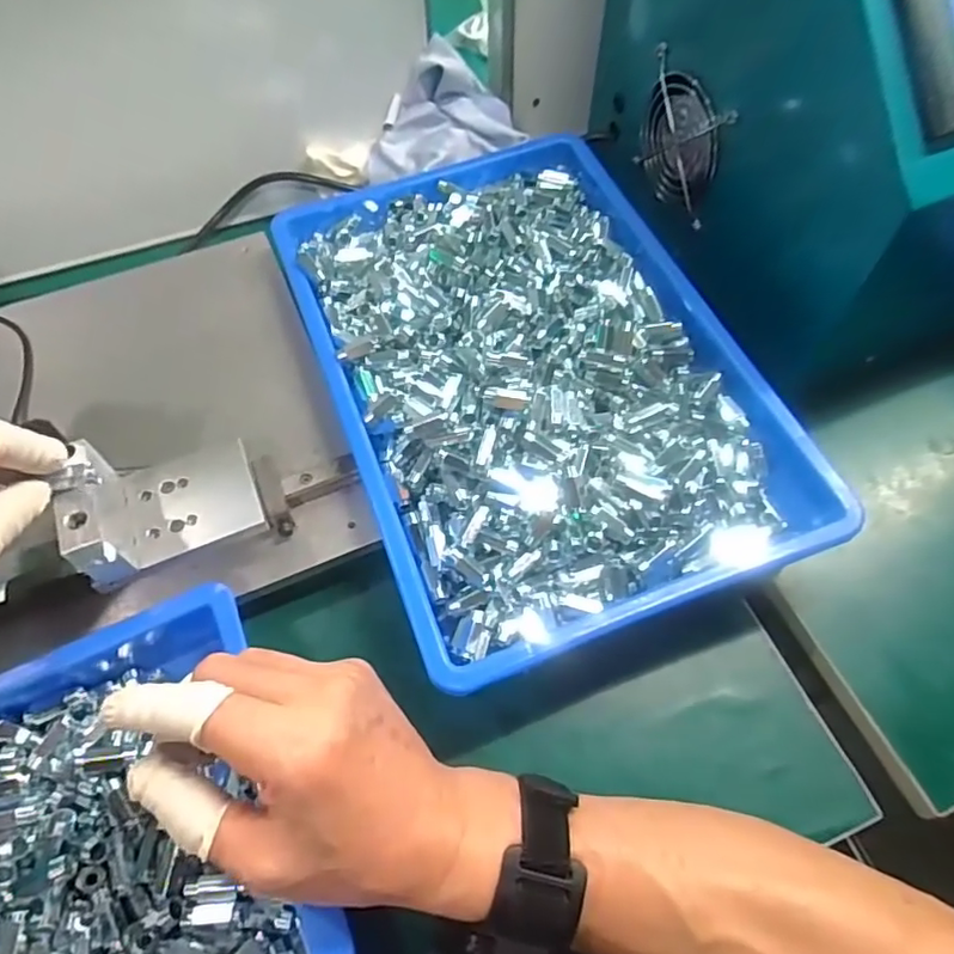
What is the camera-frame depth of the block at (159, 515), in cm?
34.9
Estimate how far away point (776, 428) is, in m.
0.403
